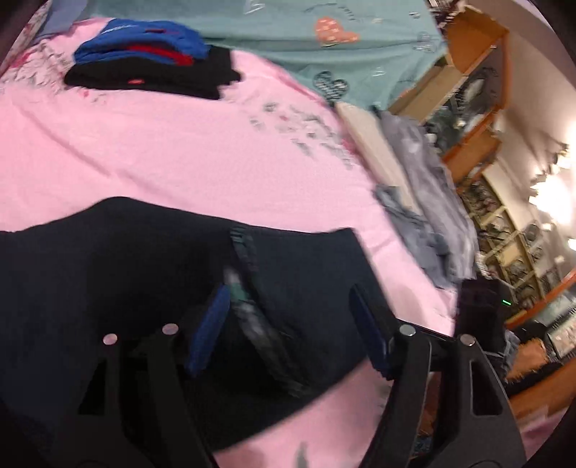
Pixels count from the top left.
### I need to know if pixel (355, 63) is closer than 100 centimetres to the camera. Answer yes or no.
yes

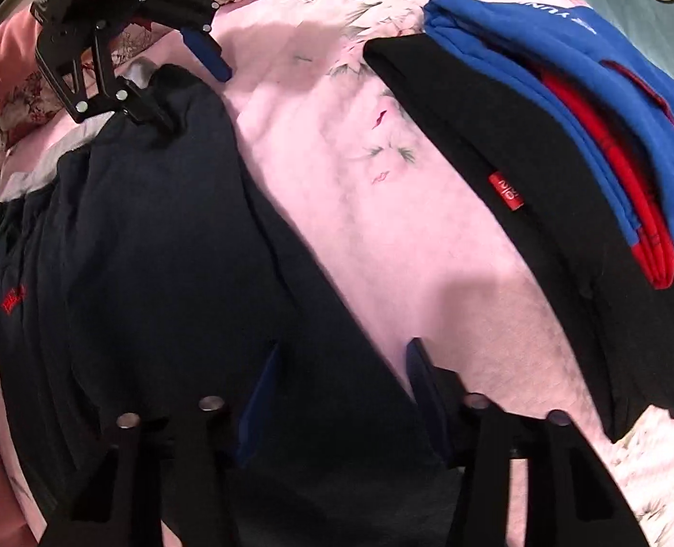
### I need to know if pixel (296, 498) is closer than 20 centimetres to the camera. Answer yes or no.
yes

